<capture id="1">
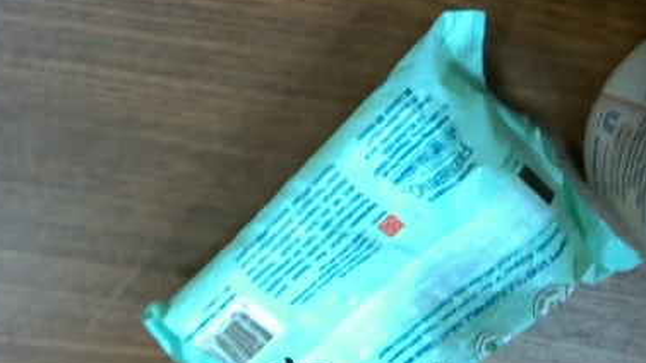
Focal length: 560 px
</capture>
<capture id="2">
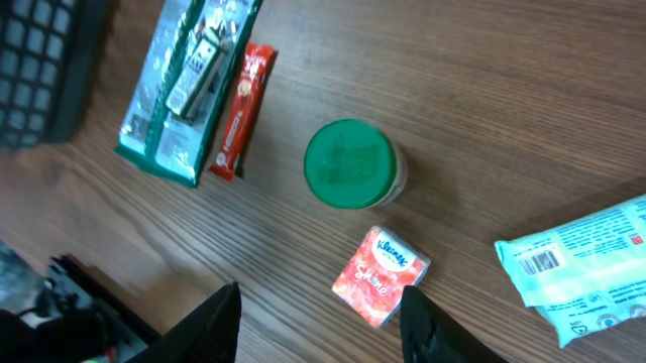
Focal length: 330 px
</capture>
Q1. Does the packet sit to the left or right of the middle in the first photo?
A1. right

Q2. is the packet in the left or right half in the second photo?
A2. right

